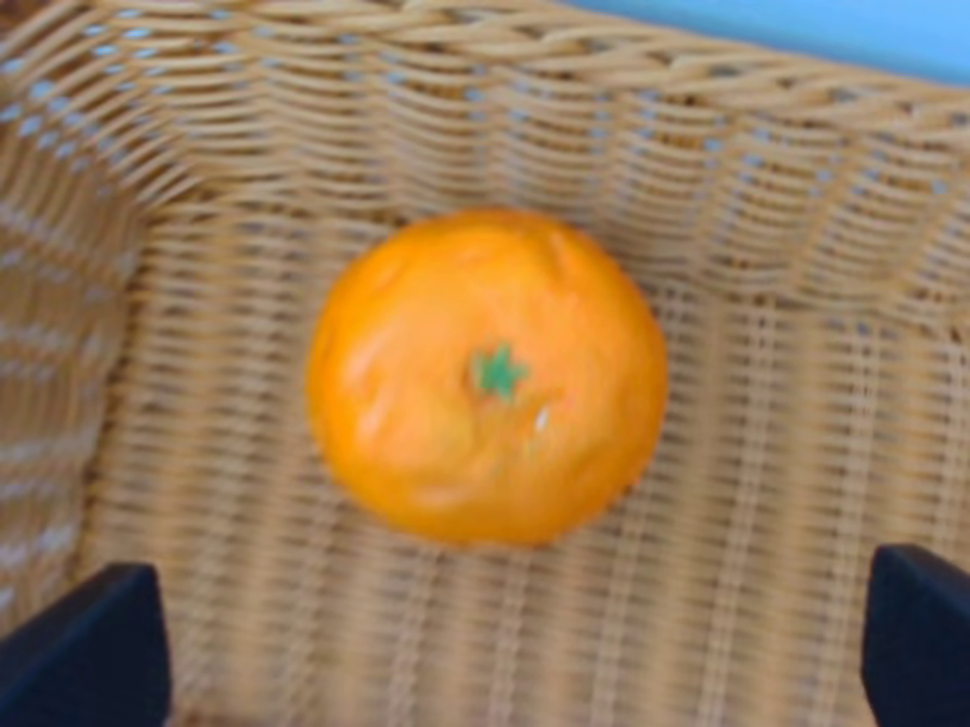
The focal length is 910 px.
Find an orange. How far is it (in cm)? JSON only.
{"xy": [487, 370], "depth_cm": 17.5}
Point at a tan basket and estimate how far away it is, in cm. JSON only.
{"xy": [203, 155], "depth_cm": 22.4}
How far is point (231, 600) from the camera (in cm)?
22.4
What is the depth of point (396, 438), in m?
0.175
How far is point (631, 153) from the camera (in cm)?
19.8
